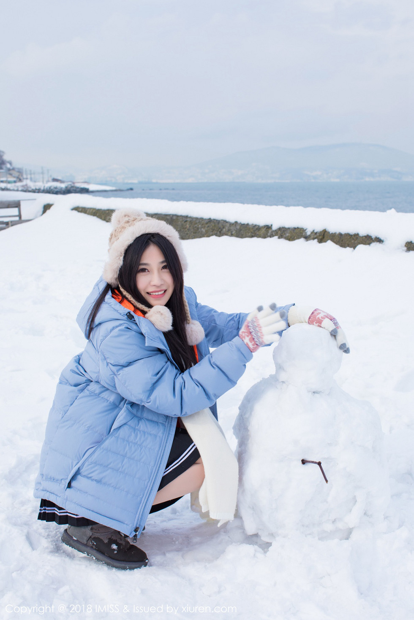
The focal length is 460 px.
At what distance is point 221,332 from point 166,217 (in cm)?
777

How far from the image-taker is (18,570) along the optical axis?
171cm

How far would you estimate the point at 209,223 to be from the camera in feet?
28.9

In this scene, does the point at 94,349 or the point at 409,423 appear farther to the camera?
the point at 409,423

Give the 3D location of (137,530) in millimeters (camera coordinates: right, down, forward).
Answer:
(-269, 861, 1782)

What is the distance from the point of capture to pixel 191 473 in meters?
1.92

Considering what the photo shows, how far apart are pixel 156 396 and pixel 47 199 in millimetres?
16844

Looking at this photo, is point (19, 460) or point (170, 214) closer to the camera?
point (19, 460)

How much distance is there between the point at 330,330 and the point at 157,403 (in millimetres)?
766

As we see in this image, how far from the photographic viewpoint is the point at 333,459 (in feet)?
6.01

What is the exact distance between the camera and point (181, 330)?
2127 mm

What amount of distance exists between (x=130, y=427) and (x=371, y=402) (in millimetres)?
1985

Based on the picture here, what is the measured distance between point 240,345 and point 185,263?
63 cm

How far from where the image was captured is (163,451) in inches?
71.9

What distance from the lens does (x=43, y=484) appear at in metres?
1.86

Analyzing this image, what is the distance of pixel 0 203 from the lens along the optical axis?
1520 centimetres

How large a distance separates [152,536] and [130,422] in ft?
2.28

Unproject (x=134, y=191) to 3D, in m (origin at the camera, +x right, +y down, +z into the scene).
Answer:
(-11.74, -19.38, 74.62)

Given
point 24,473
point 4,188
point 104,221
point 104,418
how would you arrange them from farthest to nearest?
1. point 4,188
2. point 104,221
3. point 24,473
4. point 104,418

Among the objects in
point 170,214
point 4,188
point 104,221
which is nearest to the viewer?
point 170,214

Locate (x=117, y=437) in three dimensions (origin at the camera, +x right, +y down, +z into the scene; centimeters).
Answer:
(-35, 50, 181)

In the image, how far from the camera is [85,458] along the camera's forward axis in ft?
5.90

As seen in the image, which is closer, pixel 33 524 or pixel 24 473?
pixel 33 524
